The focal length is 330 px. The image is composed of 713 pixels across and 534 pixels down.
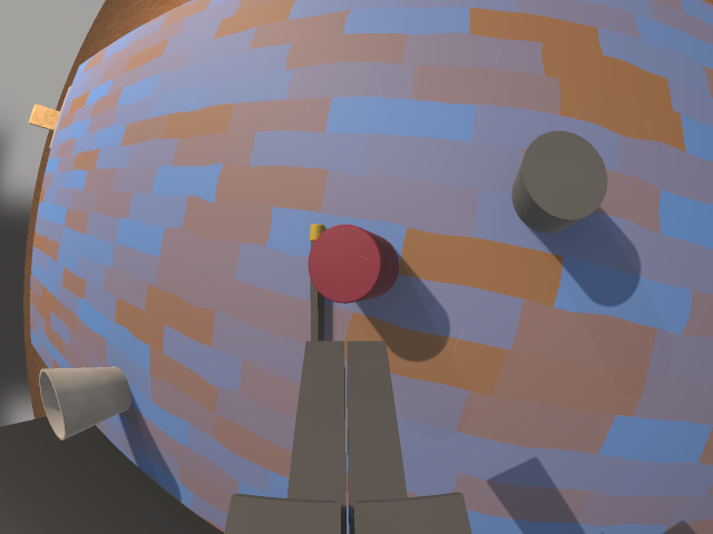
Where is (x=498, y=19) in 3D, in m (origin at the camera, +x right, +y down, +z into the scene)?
(0.104, -0.182, 0.181)

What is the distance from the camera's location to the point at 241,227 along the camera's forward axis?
0.245 m

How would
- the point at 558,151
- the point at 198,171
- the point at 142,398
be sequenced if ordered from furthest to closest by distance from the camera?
the point at 142,398 → the point at 198,171 → the point at 558,151

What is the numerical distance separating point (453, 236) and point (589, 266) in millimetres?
87

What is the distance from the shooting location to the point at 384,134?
208mm

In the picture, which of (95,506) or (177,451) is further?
(95,506)

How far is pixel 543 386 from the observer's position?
0.169m

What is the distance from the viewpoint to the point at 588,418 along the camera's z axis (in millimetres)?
157

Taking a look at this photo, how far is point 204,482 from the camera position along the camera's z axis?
10.23 inches

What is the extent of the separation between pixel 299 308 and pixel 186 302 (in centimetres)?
11.7

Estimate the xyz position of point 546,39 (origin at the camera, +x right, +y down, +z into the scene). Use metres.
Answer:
(0.135, -0.161, 0.169)

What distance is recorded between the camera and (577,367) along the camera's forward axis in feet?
0.533

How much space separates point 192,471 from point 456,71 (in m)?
0.422

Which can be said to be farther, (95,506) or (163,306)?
(95,506)

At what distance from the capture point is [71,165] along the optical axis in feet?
1.268

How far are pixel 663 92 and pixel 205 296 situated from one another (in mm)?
391

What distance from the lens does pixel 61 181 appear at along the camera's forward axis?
400 millimetres
